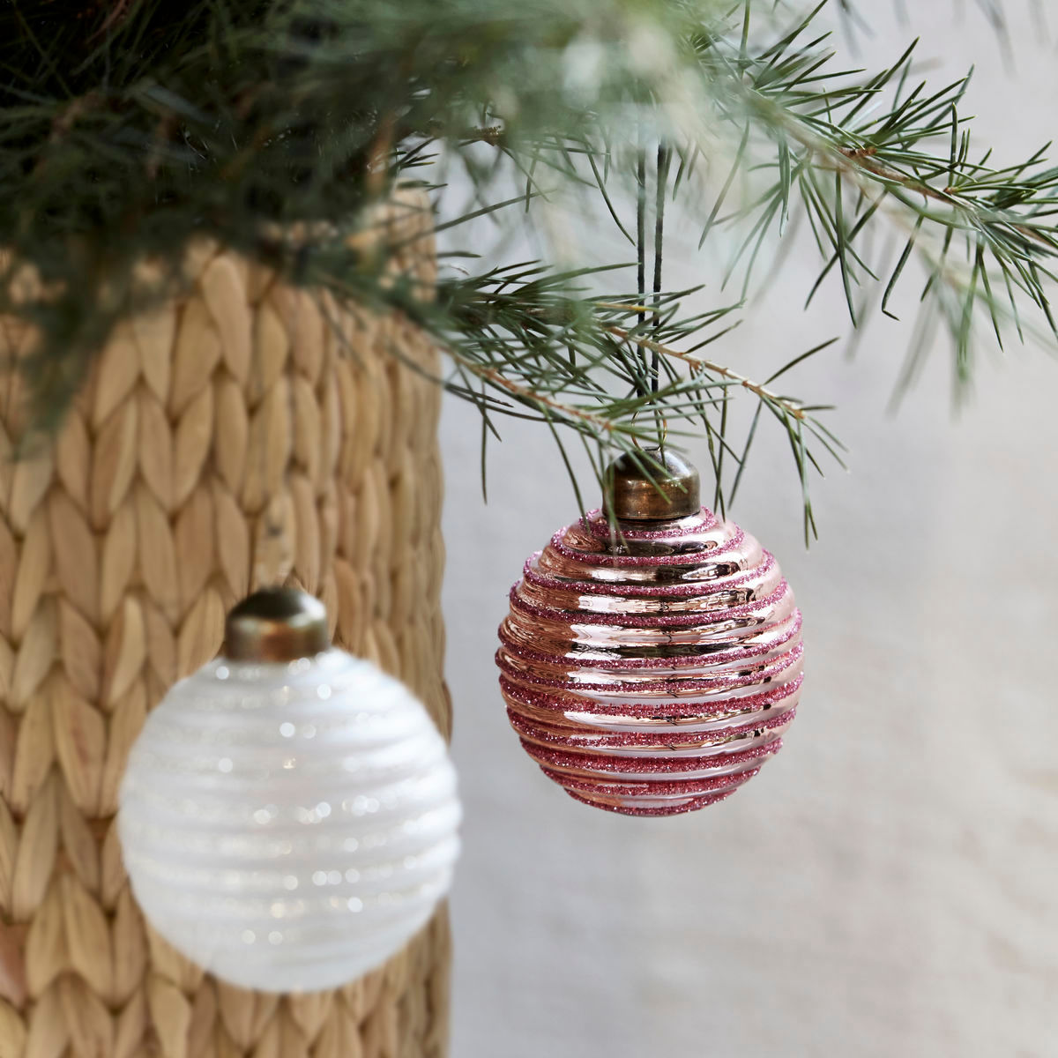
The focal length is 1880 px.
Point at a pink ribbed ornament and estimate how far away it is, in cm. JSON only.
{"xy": [651, 657], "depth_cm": 52.7}
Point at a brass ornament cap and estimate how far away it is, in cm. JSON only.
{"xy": [276, 626], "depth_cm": 41.5}
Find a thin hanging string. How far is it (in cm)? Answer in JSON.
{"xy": [657, 250], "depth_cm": 54.7}
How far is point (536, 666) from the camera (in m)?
0.54
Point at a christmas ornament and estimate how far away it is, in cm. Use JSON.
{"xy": [289, 808], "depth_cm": 40.2}
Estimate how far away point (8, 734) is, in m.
0.46
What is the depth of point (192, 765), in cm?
40.6
